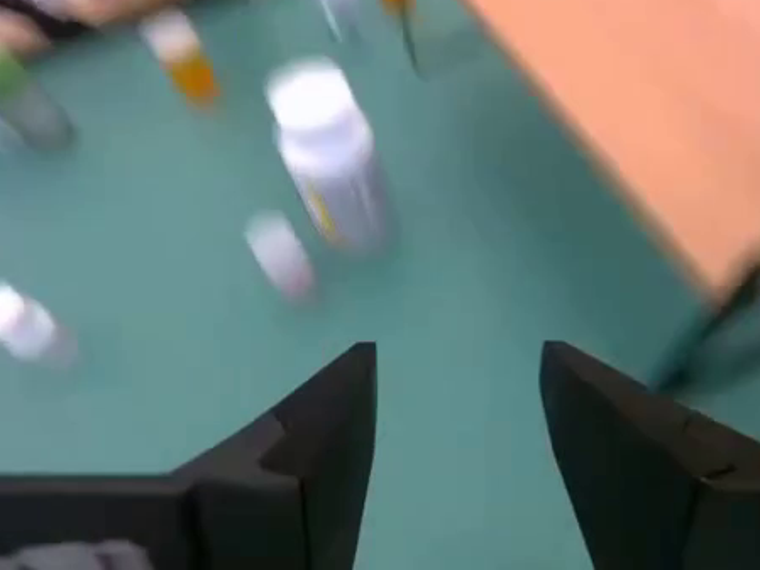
Operator: Find: distance between gripper tips and the small white-labelled bottle seen at (14, 322). [m]
Robot: 0.377
